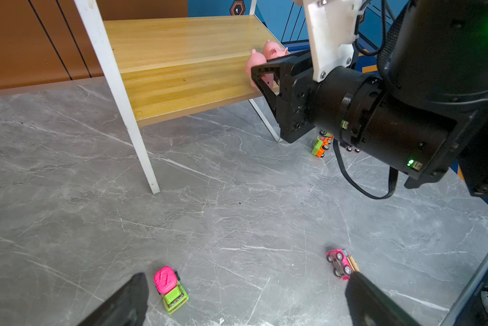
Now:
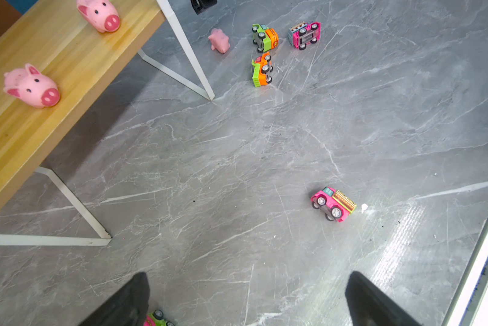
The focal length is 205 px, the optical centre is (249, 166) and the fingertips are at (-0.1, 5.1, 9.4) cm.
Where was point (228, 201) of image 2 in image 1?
[266, 218]
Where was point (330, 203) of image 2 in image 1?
[345, 261]
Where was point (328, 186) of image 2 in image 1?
[341, 250]
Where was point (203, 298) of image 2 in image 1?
[219, 283]
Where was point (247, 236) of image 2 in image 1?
[272, 253]
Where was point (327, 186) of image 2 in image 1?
[343, 249]
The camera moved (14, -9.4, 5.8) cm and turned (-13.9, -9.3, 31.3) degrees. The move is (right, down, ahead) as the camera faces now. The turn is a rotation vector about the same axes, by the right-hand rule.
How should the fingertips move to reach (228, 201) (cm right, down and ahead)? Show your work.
In image 1: (266, 218)
Lens distortion: small
With the camera's turn undone = (266, 218) rotated by (13.9, 9.3, -31.3) degrees = (310, 145)
Parallax in x = 310 − 228 = 82 px
Pixels from centre = 310 − 249 = 61 px
Depth = (focal length × move right − pixels from centre × move ahead) / parallax = (205 × 14 − 61 × 5.8) / 82 = (2870 − 353.8) / 82 = 2516.2 / 82 = 30.7 cm
Right of the camera ≈ -3.2 cm
Down from the camera ≈ 4.8 cm
Offset = (right, down, depth) − fingertips = (-3.2, 4.8, 30.7) − (-0.1, 5.1, 9.4) = (-3.1, -0.3, 21.3) cm
Is that point where the fingertips would close? no
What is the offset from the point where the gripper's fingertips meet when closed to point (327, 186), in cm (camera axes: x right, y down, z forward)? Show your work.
In image 1: (343, 249)
Lens distortion: small
With the camera's turn undone = (343, 249) rotated by (13.9, 9.3, -31.3) degrees = (400, 131)
Parallax in x = 400 − 327 = 73 px
Pixels from centre = 400 − 249 = 151 px
Depth = (focal length × move right − pixels from centre × move ahead) / parallax = (205 × 14 − 151 × 5.8) / 73 = (2870 − 875.8) / 73 = 1994.2 / 73 = 27.3 cm
Right of the camera ≈ 10.5 cm
Down from the camera ≈ 2.5 cm
Offset = (right, down, depth) − fingertips = (10.5, 2.5, 27.3) − (-0.1, 5.1, 9.4) = (10.6, -2.6, 17.9) cm
Is that point where the fingertips would close? no
